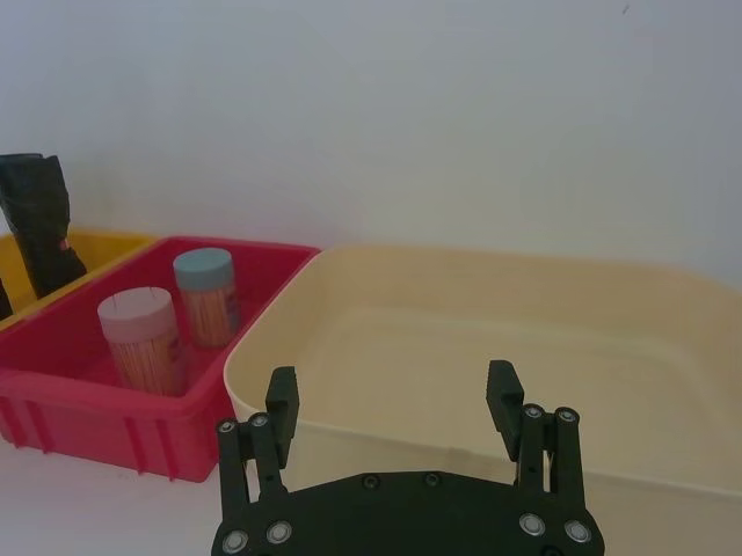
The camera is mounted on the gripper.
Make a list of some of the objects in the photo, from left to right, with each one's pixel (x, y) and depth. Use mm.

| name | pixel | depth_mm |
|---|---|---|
| black plastic bag | [34, 198] | 414 |
| red plastic bin | [60, 389] | 272 |
| yellow plastic bin | [100, 250] | 510 |
| toothpick container | [139, 328] | 323 |
| toothpick container | [204, 277] | 391 |
| beige plastic bin | [391, 350] | 427 |

